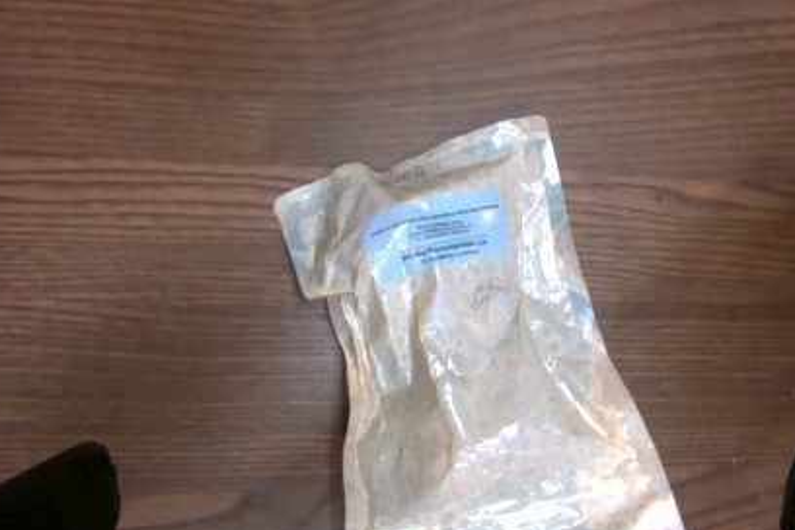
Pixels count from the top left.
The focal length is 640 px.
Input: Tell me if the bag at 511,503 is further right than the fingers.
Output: Yes
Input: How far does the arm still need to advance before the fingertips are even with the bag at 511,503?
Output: 14.5 cm
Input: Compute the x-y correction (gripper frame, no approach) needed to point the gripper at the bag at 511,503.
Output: Right by 3.4 cm, down by 16.4 cm
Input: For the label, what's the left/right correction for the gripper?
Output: Right by 0.2 cm
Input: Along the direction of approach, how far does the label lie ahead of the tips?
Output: 21.0 cm
